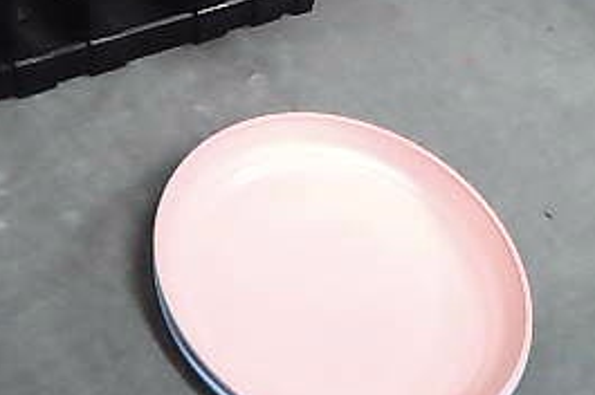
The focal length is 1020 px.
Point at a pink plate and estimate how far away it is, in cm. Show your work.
Location: (337, 274)
Opposite edges: (155, 218), (528, 343)
Span in pixels = sqrt((528 - 155)**2 + (343 - 218)**2) = 393 px
Physical span ~ 20.0 cm
Depth = focal length * physical span / span in pixels = 1020 * 20.0 / 393 = 51.9 cm
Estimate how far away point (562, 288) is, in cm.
59.9
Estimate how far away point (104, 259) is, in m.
0.515
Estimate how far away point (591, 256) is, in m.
0.623
